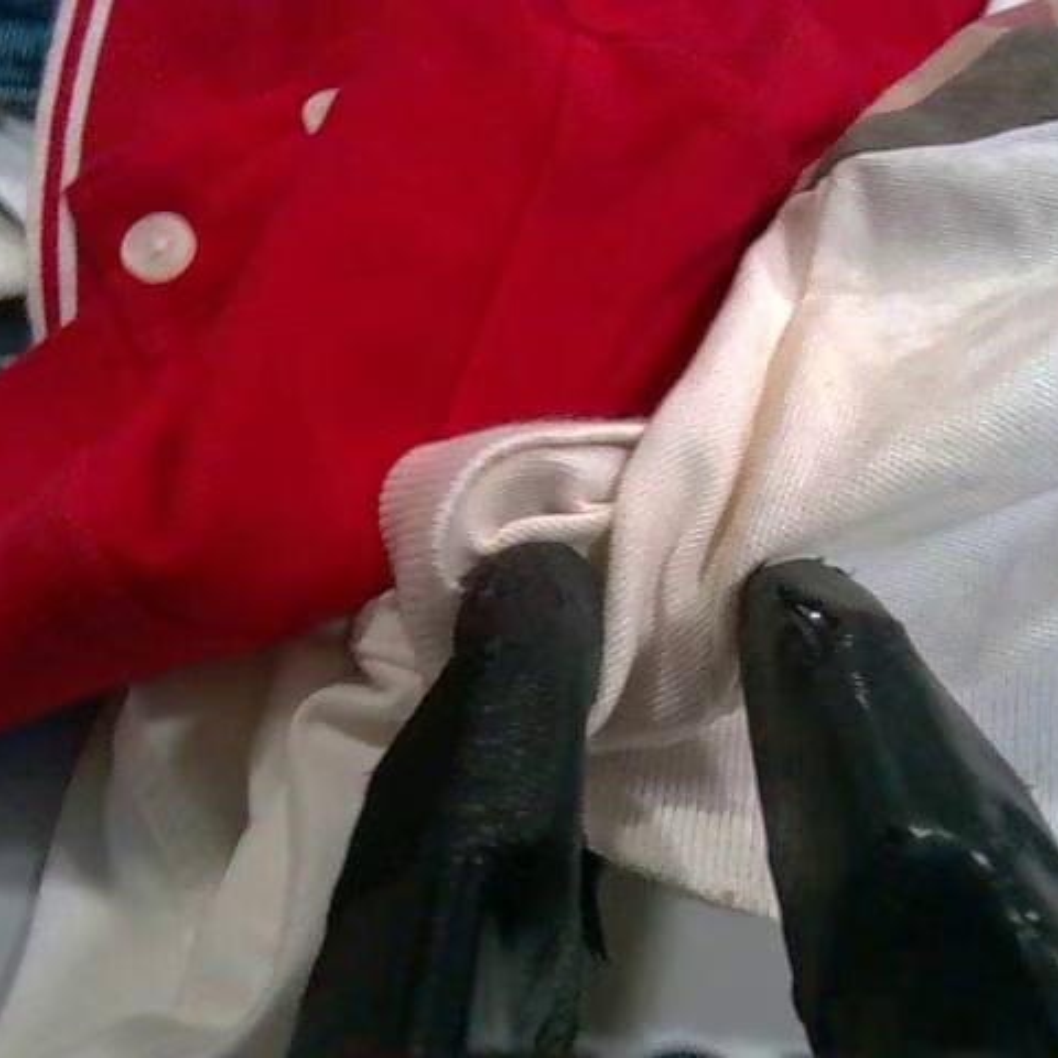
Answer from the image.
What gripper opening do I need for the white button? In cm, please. about 1.2 cm
